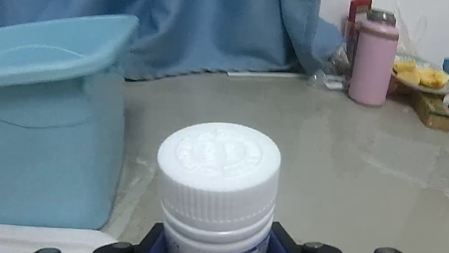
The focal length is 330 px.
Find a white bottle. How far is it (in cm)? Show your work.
Pixel: (218, 171)
Opposite edges: (163, 221), (272, 221)
Span in pixels = 272 - 163 = 109 px
Actual span ≈ 3.8 cm
Depth = focal length × actual span / span in pixels = 330 × 3.8 / 109 = 11.5 cm
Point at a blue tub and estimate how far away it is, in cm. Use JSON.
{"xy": [2, 124], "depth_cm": 21.7}
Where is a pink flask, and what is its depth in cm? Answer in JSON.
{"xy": [375, 52], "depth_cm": 56.5}
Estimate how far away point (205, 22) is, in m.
0.697
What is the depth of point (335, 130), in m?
0.518
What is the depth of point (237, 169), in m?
0.105
